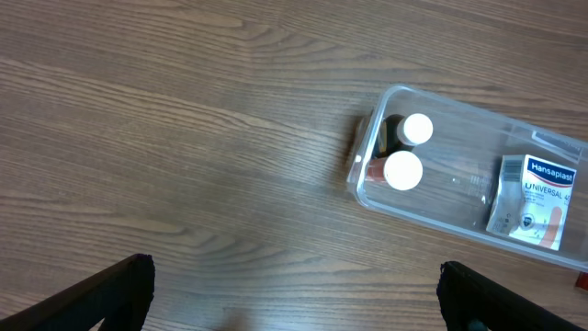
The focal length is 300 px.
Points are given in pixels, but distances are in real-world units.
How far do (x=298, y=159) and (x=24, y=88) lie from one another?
361 mm

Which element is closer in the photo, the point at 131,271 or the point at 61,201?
the point at 131,271

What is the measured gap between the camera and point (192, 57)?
0.392 metres

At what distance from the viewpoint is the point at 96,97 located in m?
0.383

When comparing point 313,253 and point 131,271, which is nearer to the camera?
point 131,271

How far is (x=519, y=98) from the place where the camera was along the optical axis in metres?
0.423

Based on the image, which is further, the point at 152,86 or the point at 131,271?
the point at 152,86

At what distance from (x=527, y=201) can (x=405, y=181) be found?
22.0cm

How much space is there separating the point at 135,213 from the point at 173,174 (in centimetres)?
6.9

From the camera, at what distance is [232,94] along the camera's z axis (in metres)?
0.395

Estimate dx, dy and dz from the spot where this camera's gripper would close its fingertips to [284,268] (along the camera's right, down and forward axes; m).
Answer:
(-0.014, 0.102, 0.298)

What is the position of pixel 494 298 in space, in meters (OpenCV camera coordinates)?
(0.047, 0.031, 0.070)

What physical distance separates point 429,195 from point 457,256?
93mm

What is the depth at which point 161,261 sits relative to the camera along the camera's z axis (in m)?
0.383

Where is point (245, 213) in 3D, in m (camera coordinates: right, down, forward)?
(-0.065, 0.062, 0.392)

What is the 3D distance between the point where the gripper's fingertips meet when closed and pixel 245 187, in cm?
30.5

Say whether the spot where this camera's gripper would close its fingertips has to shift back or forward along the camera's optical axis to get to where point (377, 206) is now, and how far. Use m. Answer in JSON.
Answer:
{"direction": "forward", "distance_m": 0.209}

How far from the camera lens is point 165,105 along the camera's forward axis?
1.274ft

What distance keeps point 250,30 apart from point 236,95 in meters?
0.089

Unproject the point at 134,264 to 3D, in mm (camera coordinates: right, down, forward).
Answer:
(-46, 28, 84)

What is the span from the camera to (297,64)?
40.2 cm

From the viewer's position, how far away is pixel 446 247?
0.410m

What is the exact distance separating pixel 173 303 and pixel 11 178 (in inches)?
10.16

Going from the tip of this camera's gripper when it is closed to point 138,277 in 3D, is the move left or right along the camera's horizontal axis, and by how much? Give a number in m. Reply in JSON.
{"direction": "left", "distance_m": 0.045}

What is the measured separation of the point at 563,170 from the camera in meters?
0.372
